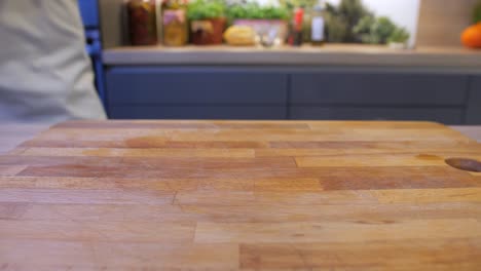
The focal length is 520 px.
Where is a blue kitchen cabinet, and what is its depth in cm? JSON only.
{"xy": [196, 93], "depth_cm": 228.5}
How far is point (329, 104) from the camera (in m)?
2.289
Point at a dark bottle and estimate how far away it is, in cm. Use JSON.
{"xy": [297, 28], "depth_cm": 253.9}
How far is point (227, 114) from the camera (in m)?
2.319
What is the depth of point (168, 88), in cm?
228.7
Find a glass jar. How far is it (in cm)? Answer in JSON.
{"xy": [175, 27], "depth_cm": 257.5}
